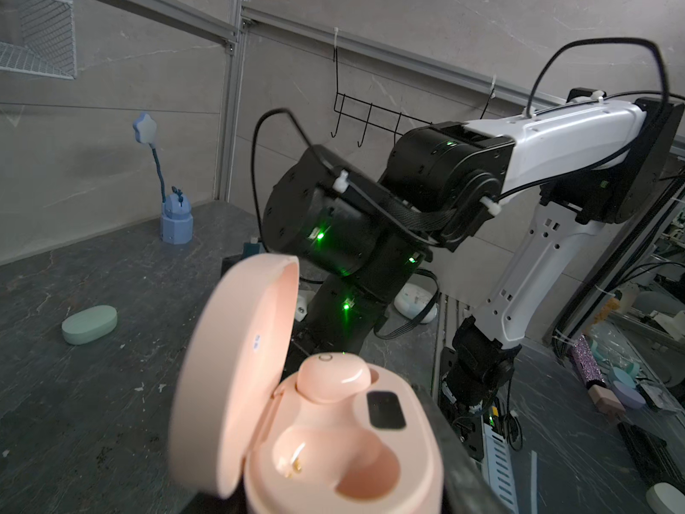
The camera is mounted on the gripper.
Input: Estimate the distance from the camera to the point at (x=382, y=220).
Output: 19.1 centimeters
Input: Could you estimate how far the point at (x=669, y=183) is from the camera?
Output: 53.0 centimeters
Input: How far away does the point at (x=600, y=221) sit from the point where this was shot?
Output: 31.8 centimeters
Input: Depth reading at the point at (x=592, y=115)?
Output: 23.9 centimeters
Input: How far back from the lens is the point at (x=29, y=450)?
Output: 30.4 centimeters
Input: Based on this photo, what's the distance between the point at (x=669, y=183) and the point at (x=600, y=221)?
Output: 40.3 centimeters
